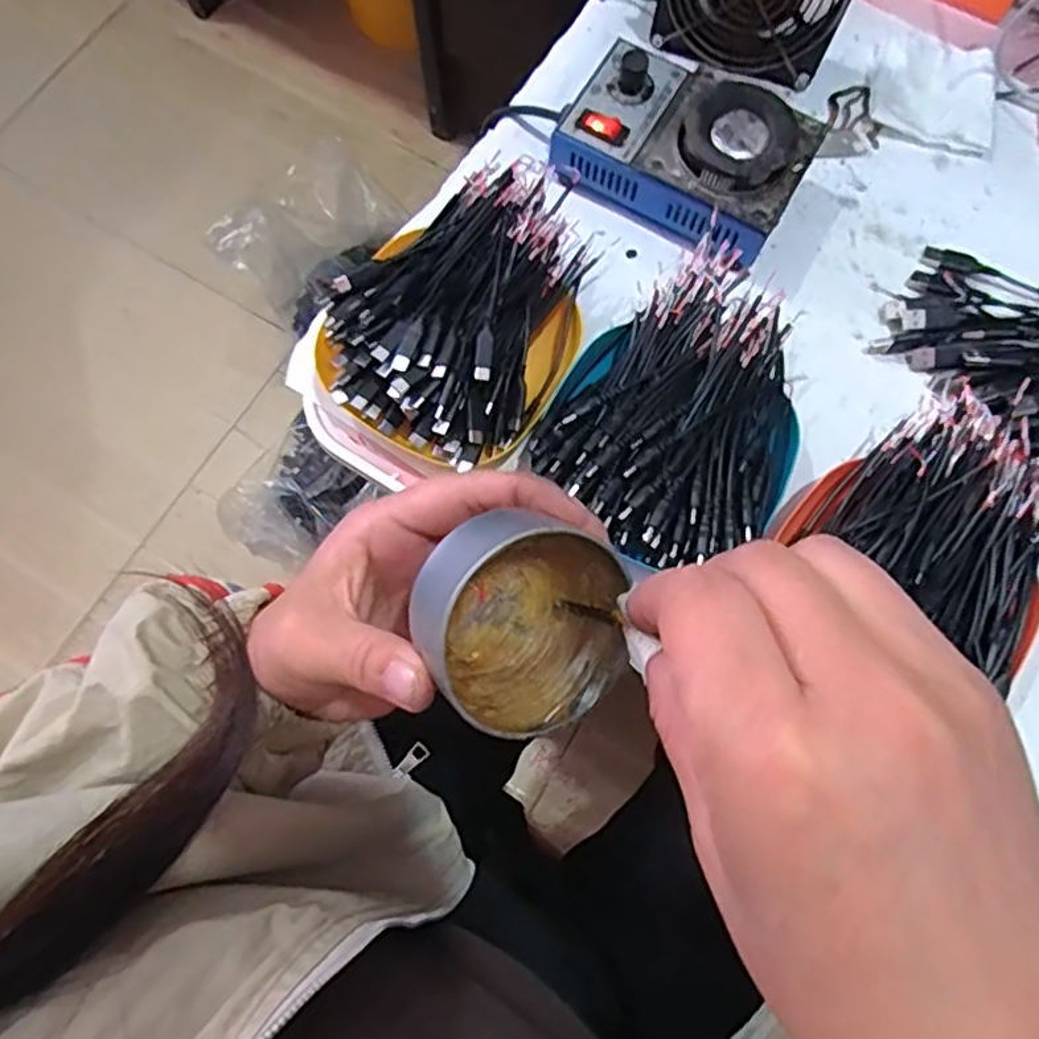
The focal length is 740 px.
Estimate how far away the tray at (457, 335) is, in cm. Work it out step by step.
Edges: (355, 415), (583, 243)
True size: about 16.8 cm
Apparent size = sqrt((583 - 355)^2 + (415 - 243)^2) = 286 px
Depth = focal length * true size / apparent size = 740 * 16.8 / 286 = 43.5 cm
